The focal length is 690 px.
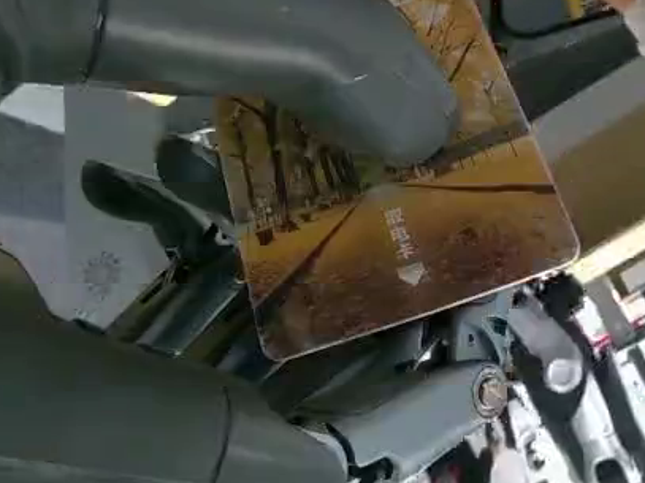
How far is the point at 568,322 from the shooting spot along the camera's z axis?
174.5 cm

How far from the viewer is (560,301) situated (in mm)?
1838

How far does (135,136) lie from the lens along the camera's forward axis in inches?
61.53

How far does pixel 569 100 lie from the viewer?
9.456ft

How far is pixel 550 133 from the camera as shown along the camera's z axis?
288.6 centimetres

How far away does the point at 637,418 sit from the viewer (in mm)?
1697
